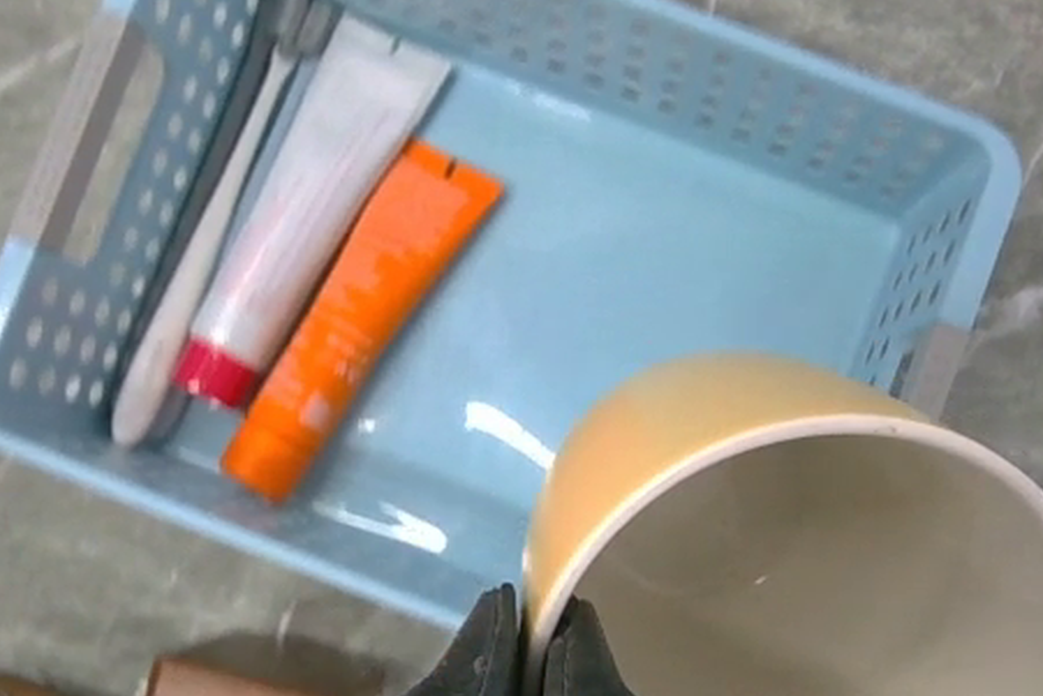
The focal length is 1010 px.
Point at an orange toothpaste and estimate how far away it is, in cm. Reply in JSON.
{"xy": [433, 197], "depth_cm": 38.9}
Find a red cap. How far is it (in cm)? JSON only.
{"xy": [209, 375], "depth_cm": 37.3}
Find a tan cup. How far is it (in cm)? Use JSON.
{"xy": [836, 574], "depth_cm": 18.9}
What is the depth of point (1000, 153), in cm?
31.6
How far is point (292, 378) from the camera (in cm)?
36.9
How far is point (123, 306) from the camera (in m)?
0.38
